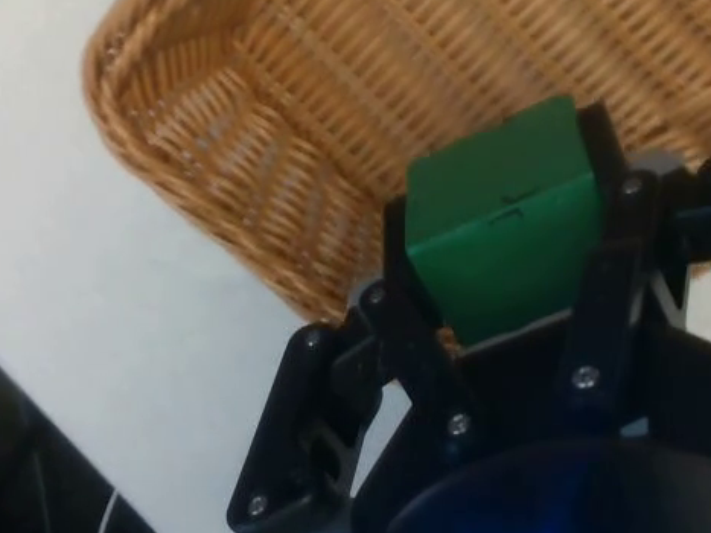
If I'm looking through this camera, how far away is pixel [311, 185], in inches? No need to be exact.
14 in
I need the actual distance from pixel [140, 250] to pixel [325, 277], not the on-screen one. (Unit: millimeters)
115 mm
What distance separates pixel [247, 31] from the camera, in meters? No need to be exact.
0.34 m
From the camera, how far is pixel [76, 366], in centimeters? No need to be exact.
47 cm
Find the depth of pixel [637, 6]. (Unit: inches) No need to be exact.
12 in
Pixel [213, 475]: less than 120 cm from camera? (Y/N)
Y
